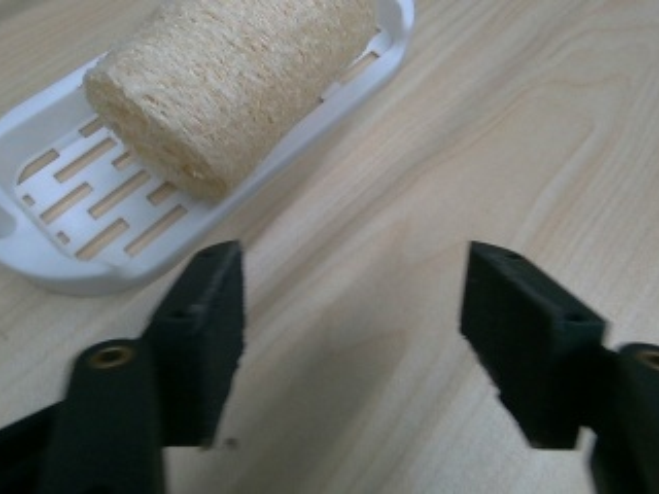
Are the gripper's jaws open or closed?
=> Open
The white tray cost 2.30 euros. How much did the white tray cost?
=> 2.30 euros
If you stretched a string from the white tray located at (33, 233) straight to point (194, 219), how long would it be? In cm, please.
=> 4.3 cm
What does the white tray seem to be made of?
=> Plastic
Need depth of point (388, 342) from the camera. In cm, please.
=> 13.2 cm
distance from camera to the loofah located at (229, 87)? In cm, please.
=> 11.3 cm
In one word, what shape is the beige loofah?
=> Cylinder
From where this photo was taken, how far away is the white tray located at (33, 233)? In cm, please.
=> 11.8 cm
